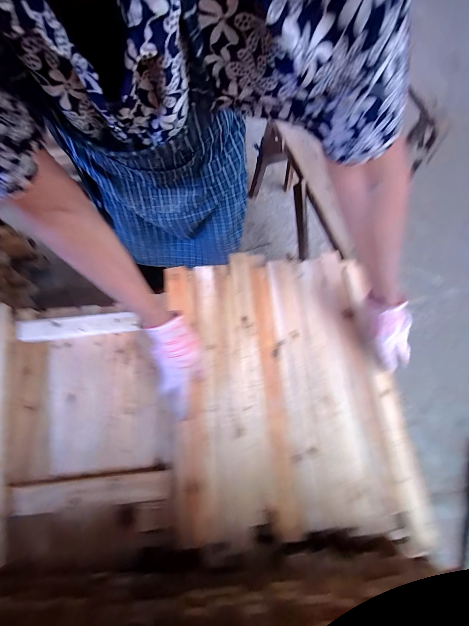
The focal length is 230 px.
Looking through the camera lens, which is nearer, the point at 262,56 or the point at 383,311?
the point at 262,56

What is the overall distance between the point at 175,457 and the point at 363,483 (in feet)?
1.07

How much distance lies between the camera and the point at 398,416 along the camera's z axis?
16.85 inches

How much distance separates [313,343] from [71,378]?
53.1 centimetres

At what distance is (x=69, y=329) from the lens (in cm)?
53.4

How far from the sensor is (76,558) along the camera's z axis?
409 millimetres

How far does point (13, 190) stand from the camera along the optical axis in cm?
24.3

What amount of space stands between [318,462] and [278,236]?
1.12 m

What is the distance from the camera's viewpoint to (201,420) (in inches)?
16.84

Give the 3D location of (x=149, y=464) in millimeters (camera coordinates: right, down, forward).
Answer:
(-163, 292, 452)

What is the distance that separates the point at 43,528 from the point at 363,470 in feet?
1.89

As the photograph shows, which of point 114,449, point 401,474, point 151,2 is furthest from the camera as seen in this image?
point 114,449

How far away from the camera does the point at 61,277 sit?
1245 millimetres

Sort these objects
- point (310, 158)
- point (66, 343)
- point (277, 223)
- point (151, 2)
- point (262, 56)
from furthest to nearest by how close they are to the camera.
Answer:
1. point (277, 223)
2. point (310, 158)
3. point (66, 343)
4. point (262, 56)
5. point (151, 2)

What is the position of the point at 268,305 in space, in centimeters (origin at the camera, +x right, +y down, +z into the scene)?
(7.2, -1.5, 50.5)

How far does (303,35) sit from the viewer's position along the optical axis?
16.5 cm

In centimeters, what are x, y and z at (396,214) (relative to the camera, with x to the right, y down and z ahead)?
(21.5, -13.0, 31.1)

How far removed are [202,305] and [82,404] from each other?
1.099ft

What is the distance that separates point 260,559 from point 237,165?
0.74 meters

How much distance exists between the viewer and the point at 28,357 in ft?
1.75

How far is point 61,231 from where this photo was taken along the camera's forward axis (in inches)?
11.71

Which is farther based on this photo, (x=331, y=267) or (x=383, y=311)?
(x=331, y=267)

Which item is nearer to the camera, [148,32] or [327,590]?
[148,32]
